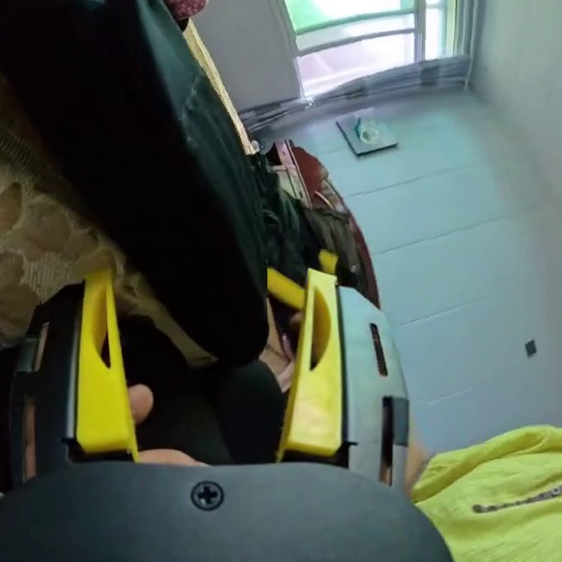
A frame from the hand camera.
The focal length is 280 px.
- how about the spot at [240, 43], is it farther than 5 meters from the camera
- no
- Roughly how far is the spot at [3, 77] from the spot at [240, 43] in the actual scene? Answer in m.
- 2.83 meters
- Is the spot at [440, 190] in excess of 5 meters from the lens?
- no
- the depth at the spot at [270, 186]? Answer in m.
- 1.20 meters
- For this image, is the camera closer to the spot at [3, 77] or not, when compared with the spot at [399, 205]?
- yes
- Find out if the spot at [368, 138] is farther than 1.8 meters from the camera
- yes
- Not the pixel distance, the real one: how far is the spot at [293, 167] from the spot at [368, 138]? Answer in m.
- 1.01 meters
- So how far is the spot at [270, 186] from the spot at [399, 205]? Answer in m.
- 1.84 meters
